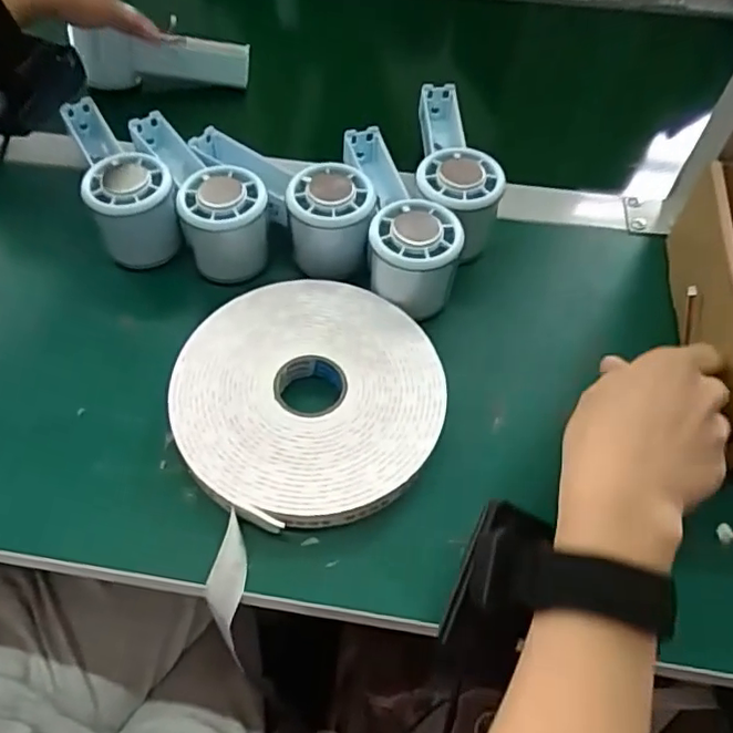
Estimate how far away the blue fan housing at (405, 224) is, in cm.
44.5
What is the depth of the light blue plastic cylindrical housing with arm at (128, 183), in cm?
46.9
